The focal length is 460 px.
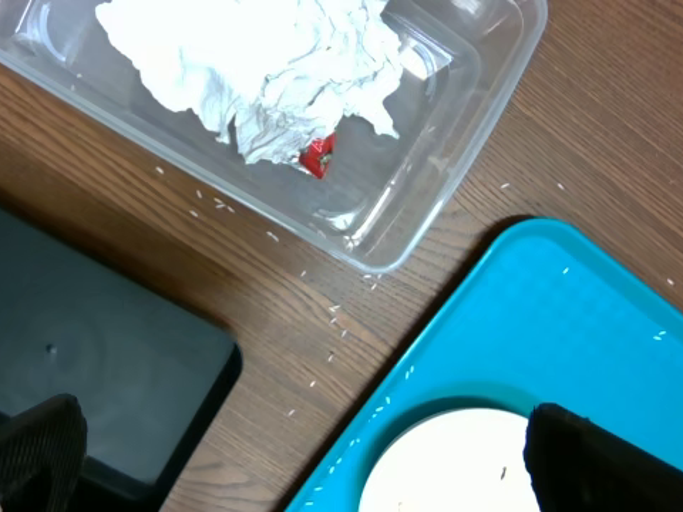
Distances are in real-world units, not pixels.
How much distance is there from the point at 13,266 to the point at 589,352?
470 millimetres

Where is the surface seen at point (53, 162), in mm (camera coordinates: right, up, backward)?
(-218, 71, -333)

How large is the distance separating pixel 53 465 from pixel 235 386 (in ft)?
0.987

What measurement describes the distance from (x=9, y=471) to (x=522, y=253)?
0.374 meters

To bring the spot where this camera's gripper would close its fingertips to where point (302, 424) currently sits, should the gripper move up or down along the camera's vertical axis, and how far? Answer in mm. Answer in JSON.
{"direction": "down", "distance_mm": 106}

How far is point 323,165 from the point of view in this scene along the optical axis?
0.341 metres

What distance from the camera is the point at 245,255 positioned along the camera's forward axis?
0.360 m

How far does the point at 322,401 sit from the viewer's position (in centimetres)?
38.2

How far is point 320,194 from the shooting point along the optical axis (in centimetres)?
35.8

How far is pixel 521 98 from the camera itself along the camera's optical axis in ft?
1.227

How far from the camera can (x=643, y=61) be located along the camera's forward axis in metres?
0.384

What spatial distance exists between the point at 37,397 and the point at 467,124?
1.306 feet

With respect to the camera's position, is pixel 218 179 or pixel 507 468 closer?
pixel 218 179

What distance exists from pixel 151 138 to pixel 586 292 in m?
0.368

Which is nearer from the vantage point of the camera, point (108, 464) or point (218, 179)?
point (218, 179)

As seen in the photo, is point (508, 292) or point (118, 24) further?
point (508, 292)

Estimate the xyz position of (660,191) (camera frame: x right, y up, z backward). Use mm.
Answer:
(263, 54, -399)

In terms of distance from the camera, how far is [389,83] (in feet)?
1.112

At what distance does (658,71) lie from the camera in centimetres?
38.6

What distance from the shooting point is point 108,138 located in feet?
1.102

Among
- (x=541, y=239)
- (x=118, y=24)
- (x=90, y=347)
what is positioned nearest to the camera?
(x=118, y=24)

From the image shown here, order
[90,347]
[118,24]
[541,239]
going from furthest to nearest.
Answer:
[541,239] > [90,347] > [118,24]

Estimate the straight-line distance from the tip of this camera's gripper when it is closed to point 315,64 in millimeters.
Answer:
277

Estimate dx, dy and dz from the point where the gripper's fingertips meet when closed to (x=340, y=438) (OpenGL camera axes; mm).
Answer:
(7, -115, -282)

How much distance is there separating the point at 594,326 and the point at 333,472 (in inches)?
9.85

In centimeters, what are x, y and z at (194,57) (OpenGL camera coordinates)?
(-10.4, 14.0, -31.8)

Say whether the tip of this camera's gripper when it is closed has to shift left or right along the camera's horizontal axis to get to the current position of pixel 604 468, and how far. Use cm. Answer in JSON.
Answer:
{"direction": "right", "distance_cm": 4.9}
